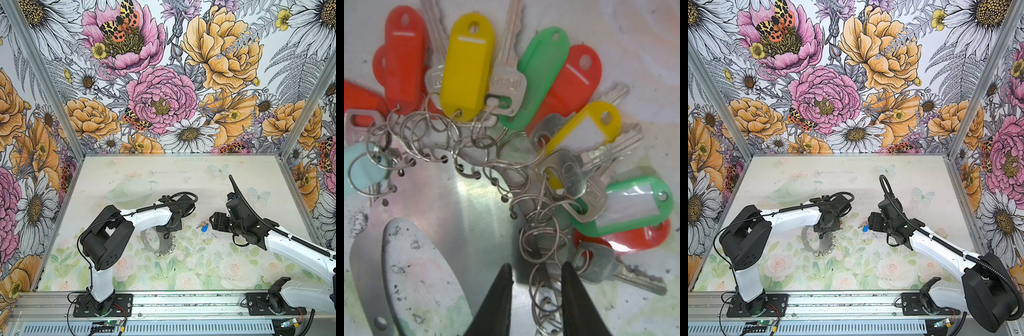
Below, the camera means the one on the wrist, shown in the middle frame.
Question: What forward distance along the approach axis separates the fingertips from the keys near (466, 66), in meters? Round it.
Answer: Roughly 0.04 m ahead of the tips.

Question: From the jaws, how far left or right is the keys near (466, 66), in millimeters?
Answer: 33 mm left or so.

